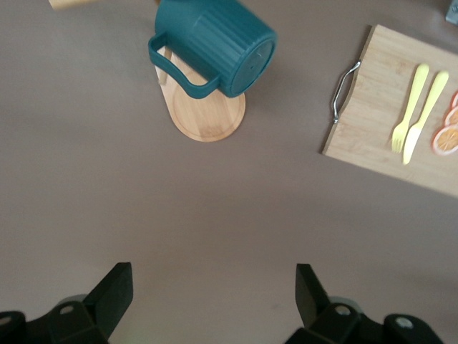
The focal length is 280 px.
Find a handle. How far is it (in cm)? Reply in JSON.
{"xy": [422, 72], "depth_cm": 49.1}
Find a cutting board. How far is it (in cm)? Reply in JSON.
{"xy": [373, 110], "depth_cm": 51.1}
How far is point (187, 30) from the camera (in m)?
0.249
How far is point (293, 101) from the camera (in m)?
0.514
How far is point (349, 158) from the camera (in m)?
0.533
